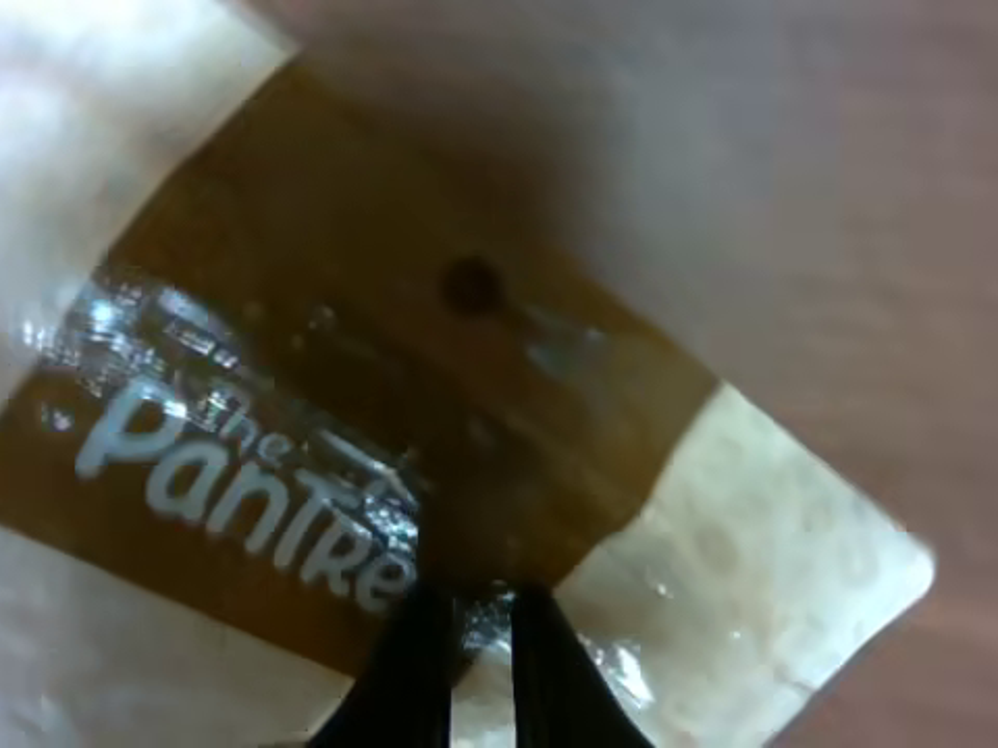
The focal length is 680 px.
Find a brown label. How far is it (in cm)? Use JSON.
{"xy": [344, 397], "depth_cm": 9.0}
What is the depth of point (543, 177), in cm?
8.5
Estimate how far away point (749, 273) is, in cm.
8.8
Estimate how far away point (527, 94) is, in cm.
8.3
